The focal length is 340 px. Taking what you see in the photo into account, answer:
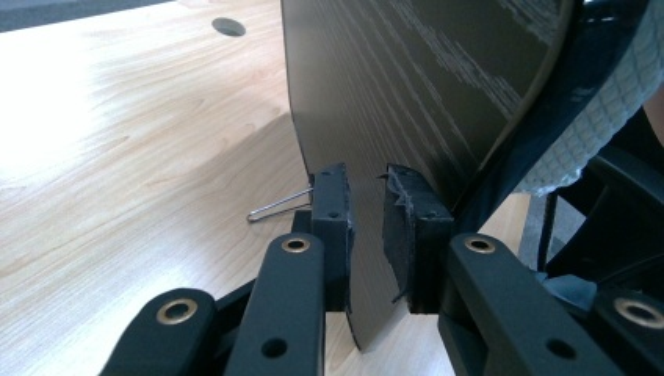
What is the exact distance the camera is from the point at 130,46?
410mm

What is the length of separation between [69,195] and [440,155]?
0.309 m

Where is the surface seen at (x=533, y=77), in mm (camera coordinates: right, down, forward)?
(36, -20, 60)

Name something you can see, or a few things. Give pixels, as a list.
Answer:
- thin metal wire (277, 206)
- thin dark board (407, 79)

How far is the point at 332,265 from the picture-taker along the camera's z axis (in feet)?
0.271

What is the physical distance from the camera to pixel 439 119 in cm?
9.1

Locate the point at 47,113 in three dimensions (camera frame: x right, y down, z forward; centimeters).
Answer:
(-26.7, -7.0, 31.7)

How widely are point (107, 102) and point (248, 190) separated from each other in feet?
0.570

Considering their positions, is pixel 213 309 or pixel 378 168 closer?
pixel 213 309

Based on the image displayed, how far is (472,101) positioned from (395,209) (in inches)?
1.33

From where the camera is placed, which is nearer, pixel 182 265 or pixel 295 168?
pixel 182 265

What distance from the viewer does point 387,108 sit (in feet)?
0.464

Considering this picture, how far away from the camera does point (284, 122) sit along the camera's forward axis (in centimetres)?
42.1

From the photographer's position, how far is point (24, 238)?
24.8 centimetres

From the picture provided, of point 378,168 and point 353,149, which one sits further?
point 353,149

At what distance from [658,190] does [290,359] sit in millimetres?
493

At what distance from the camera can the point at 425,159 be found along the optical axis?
0.341ft

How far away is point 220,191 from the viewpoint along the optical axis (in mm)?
330
